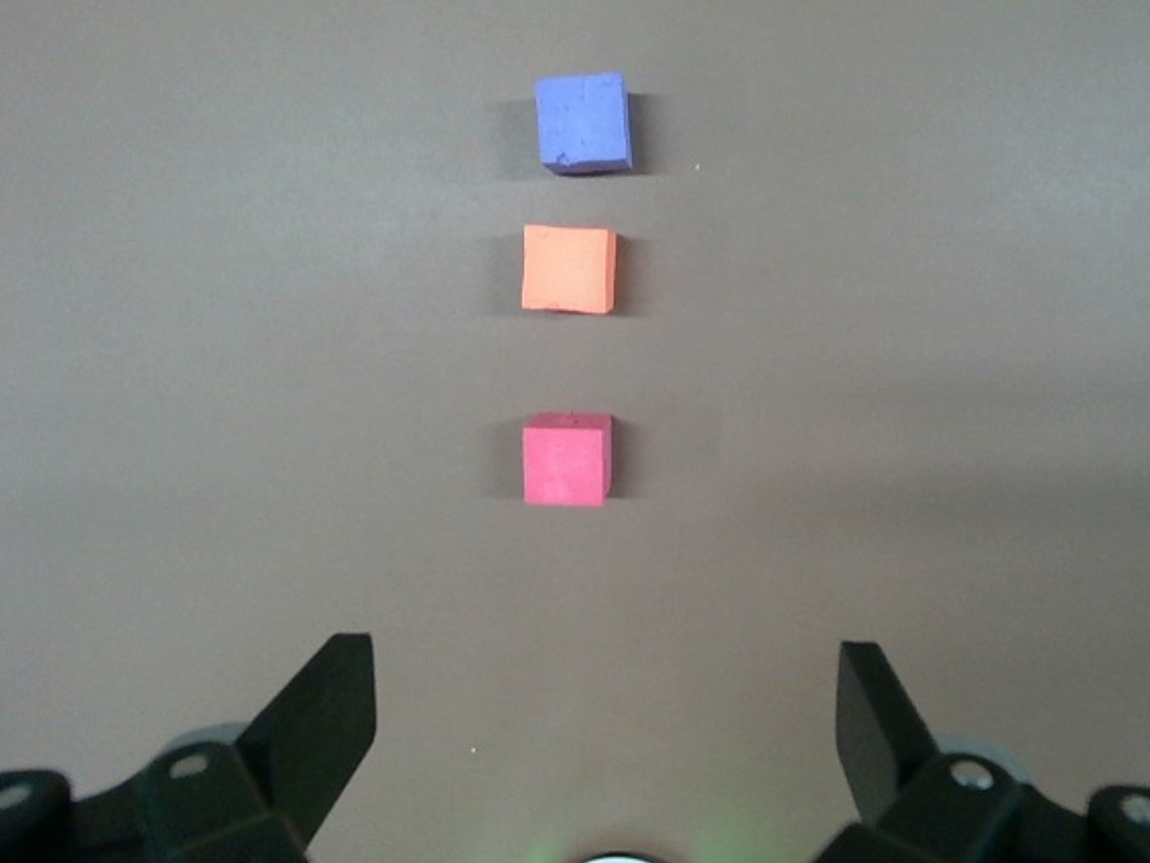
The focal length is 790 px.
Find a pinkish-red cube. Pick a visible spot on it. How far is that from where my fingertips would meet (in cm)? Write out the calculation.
Where the fingertips would meet: pixel (607, 686), depth: about 16.4 cm
Pinkish-red cube: pixel (565, 445), depth: about 58.3 cm
Ahead = object depth - fingertip depth = 58.3 - 16.4 = 41.9 cm
Right of the fingertips: about -5.7 cm
Down from the fingertips: about -2.0 cm
Total distance = sqrt(ahead^2 + right^2 + down^2) = sqrt(41.9^2 + (-5.7)^2 + (-2.0)^2) = 42.3 cm
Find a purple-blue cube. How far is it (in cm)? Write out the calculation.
Location: (584, 135)
Edges: (580, 75), (587, 170)
Size in the image = sqrt((587 - 580)^2 + (170 - 75)^2) = 95 px
Actual size: about 6.4 cm
Depth = focal length * actual size / size in the image = 790 * 6.4 / 95 = 53.2 cm
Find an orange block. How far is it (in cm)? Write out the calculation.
Location: (565, 258)
Edges: (525, 268), (614, 271)
Size in the image = sqrt((614 - 525)^2 + (271 - 268)^2) = 89 px
Actual size: about 6.3 cm
Depth = focal length * actual size / size in the image = 790 * 6.3 / 89 = 55.9 cm
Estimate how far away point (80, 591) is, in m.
0.679
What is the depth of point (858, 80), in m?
0.591
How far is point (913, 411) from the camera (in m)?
0.627
